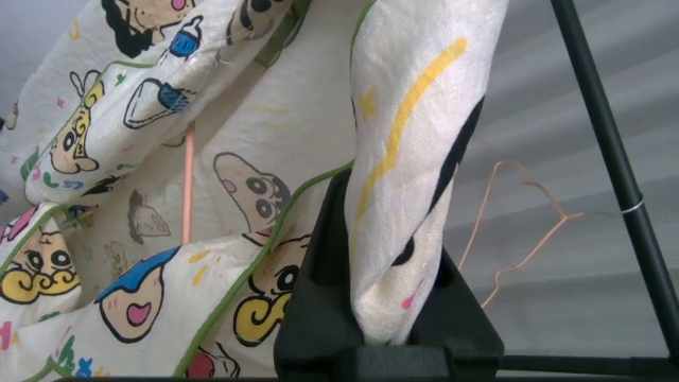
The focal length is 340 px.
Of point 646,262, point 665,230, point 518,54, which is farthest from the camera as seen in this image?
point 518,54

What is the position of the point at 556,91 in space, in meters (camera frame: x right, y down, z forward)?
(0.645, -0.286, 0.993)

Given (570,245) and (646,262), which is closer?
(646,262)

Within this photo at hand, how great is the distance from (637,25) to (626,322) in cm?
76.8

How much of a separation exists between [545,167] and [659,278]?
2.060ft

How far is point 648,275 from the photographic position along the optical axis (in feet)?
1.403

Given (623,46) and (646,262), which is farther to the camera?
(623,46)

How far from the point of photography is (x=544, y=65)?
1018 millimetres

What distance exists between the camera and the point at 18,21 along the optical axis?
0.896 m

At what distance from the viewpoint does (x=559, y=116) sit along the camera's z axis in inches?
38.64

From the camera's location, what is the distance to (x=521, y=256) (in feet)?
3.331

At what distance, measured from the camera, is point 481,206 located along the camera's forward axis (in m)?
1.101

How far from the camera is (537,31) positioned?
103.6cm

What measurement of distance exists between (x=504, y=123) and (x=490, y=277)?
0.487 meters

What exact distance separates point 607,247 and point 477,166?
1.349ft

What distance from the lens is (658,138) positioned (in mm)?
843

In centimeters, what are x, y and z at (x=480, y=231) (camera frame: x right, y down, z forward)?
(46.1, 13.6, 109.4)

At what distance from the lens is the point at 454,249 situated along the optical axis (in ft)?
3.739

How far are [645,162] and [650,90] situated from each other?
185 millimetres

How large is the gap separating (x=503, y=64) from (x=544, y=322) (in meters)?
0.795

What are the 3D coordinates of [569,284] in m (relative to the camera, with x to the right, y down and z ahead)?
(0.644, 0.265, 0.934)

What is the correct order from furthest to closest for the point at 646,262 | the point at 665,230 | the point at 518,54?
the point at 518,54
the point at 665,230
the point at 646,262
